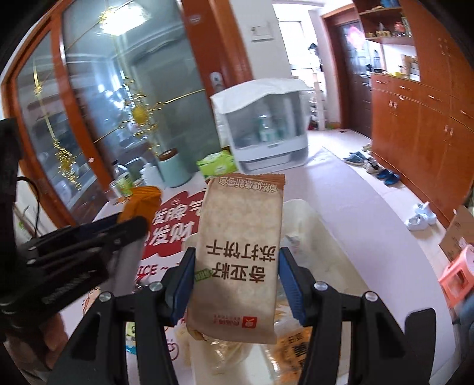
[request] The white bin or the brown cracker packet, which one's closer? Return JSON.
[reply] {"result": "brown cracker packet"}
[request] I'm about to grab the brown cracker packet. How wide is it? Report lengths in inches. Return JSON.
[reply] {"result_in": 2.1}
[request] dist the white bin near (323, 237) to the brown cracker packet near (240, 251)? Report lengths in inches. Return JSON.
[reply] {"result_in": 8.8}
